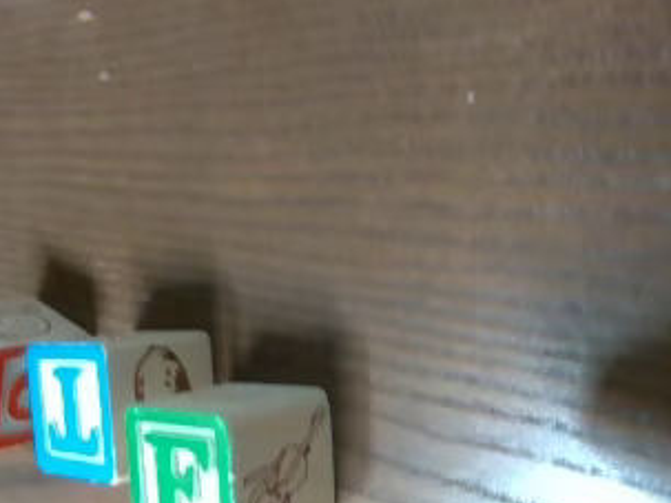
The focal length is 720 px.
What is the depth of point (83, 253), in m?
0.198
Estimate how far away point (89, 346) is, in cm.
15.0
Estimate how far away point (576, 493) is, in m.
0.124
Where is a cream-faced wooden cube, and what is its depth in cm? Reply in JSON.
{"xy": [229, 444], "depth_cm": 13.0}
